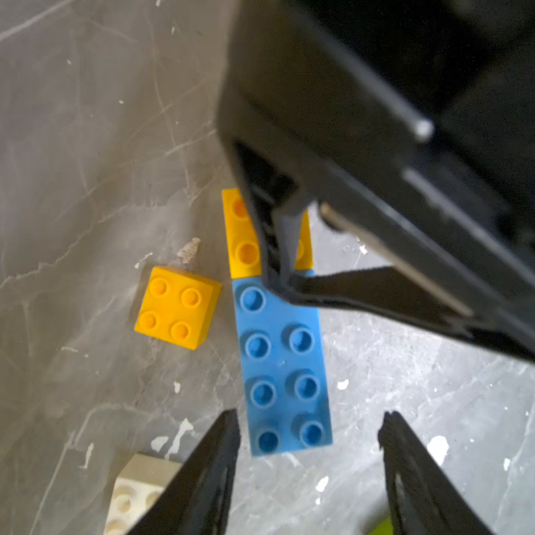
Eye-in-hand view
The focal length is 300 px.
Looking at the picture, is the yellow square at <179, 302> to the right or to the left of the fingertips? left
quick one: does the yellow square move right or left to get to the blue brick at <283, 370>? right
